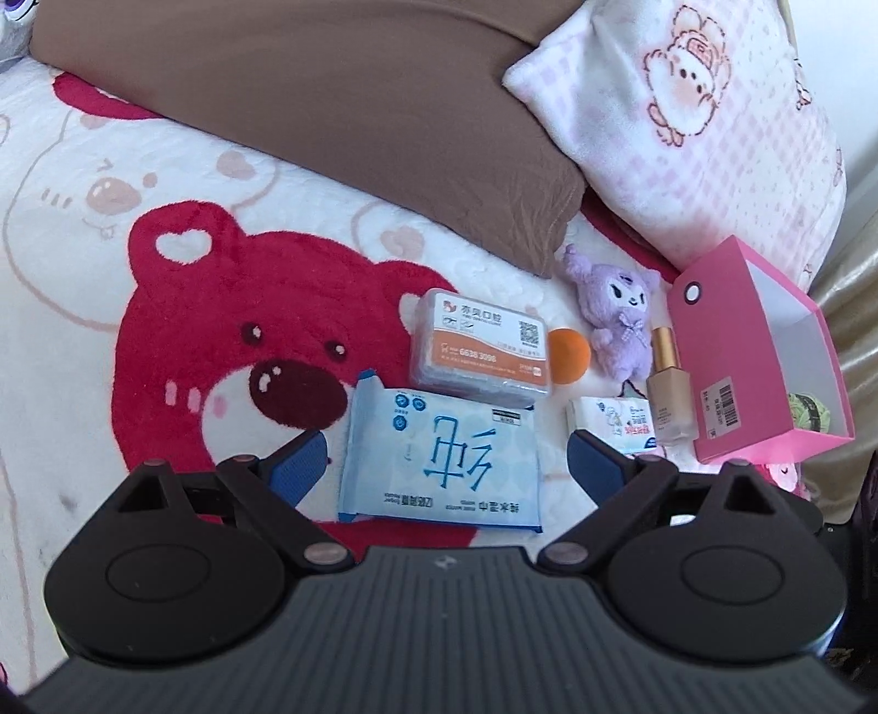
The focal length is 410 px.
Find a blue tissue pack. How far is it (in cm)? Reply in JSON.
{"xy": [439, 456], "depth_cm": 21.4}
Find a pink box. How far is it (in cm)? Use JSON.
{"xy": [763, 352], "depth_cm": 27.3}
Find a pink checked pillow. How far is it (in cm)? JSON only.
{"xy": [686, 127], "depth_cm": 27.2}
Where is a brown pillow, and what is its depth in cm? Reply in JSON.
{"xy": [330, 110], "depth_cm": 24.9}
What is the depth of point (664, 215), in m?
0.337
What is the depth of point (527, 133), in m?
0.279
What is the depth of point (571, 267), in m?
0.317
